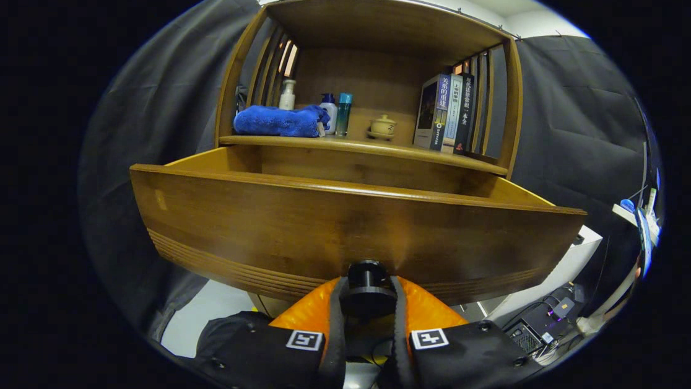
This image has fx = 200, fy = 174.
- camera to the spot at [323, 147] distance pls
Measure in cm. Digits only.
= 31.6
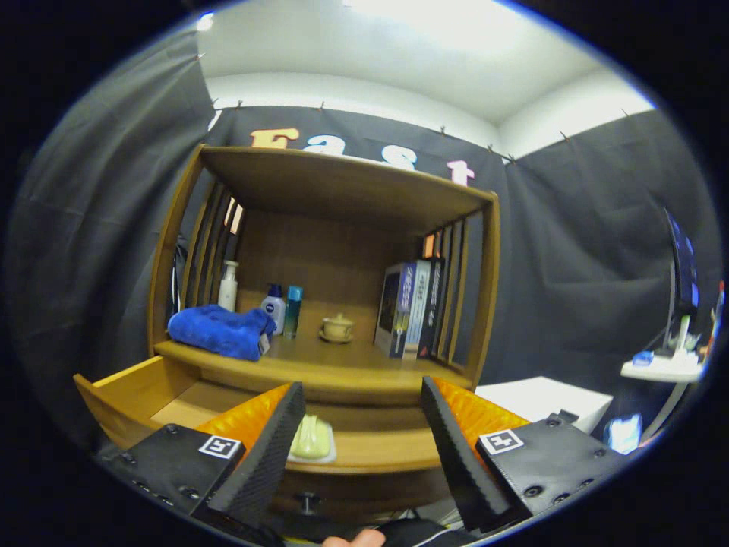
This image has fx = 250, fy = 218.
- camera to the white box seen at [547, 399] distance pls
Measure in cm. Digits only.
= 47.4
